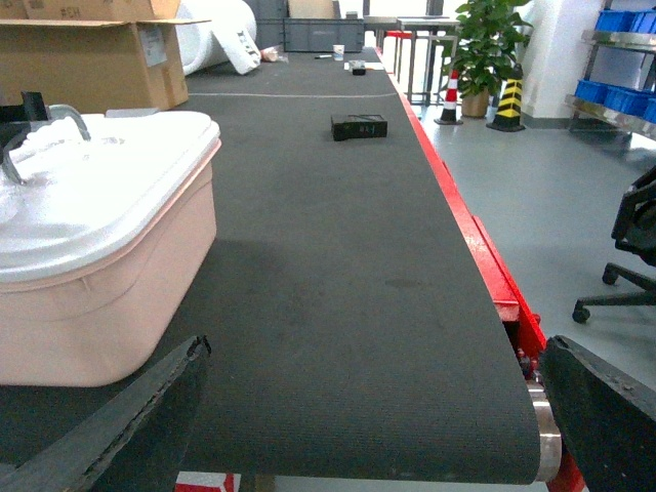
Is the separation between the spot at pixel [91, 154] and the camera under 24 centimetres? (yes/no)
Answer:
no
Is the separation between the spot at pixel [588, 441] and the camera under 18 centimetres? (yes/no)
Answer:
yes
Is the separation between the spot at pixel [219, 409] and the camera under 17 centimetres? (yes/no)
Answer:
no
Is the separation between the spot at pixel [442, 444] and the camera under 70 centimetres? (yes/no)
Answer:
yes
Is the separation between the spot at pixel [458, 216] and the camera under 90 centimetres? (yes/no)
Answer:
yes
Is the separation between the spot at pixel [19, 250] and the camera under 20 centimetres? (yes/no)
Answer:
no
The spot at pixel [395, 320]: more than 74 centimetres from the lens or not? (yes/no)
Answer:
no
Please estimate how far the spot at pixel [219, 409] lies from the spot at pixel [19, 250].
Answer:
I get 19.1 centimetres.
